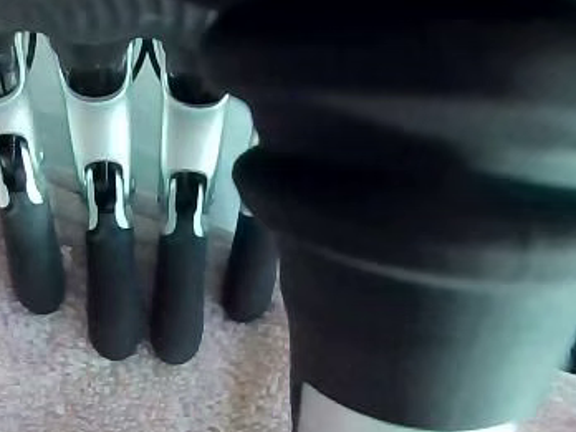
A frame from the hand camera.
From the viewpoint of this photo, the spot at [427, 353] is 2.6 inches away.
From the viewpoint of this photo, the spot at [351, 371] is 2.7 inches away.
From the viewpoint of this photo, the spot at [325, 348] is 2.8 inches away.
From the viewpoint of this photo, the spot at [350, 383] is 2.7 inches away.
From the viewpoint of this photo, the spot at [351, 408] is 2.8 inches away.
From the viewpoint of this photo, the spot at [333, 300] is 2.6 inches away.
